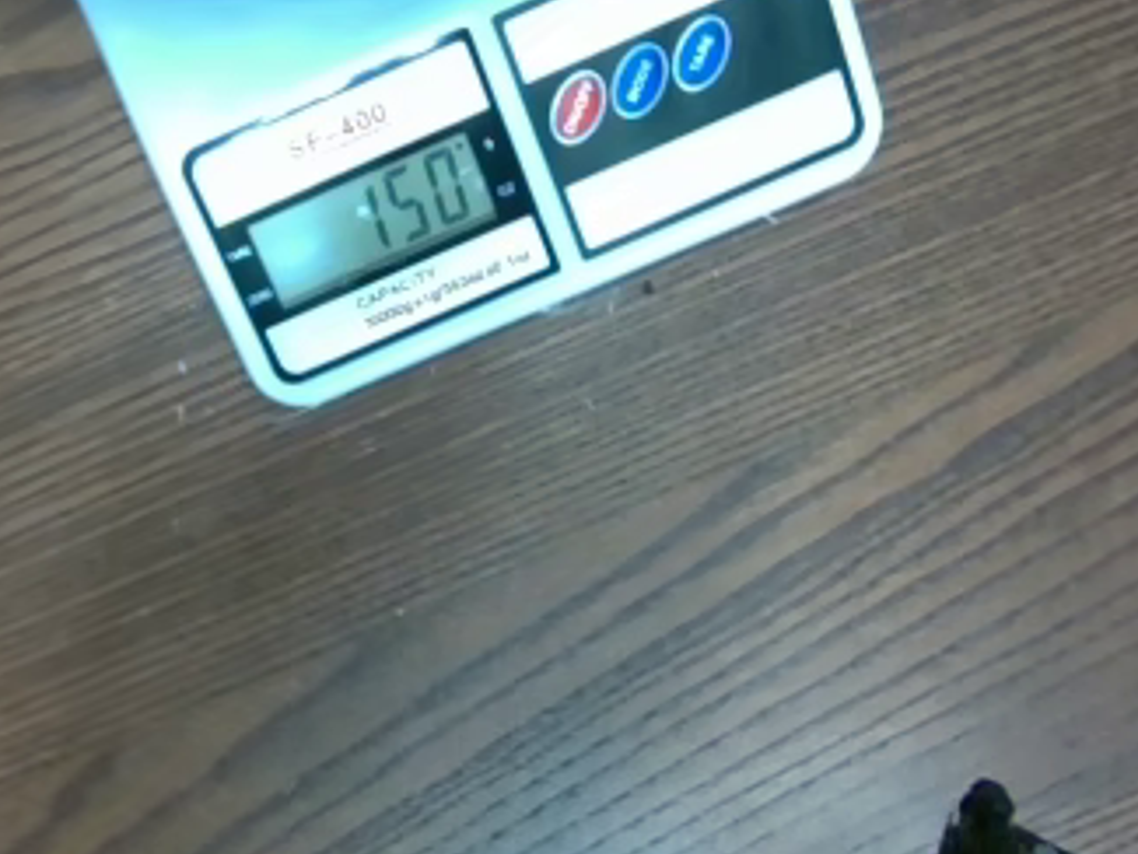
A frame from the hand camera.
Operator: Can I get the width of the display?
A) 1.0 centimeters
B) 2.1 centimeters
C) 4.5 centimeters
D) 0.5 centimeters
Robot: B)
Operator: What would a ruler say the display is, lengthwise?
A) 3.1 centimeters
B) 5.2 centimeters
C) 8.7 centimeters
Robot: B)
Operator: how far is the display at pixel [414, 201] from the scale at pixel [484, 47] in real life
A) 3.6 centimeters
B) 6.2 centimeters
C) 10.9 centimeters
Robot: A)
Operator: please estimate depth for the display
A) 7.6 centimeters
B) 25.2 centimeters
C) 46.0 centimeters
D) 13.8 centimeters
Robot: B)
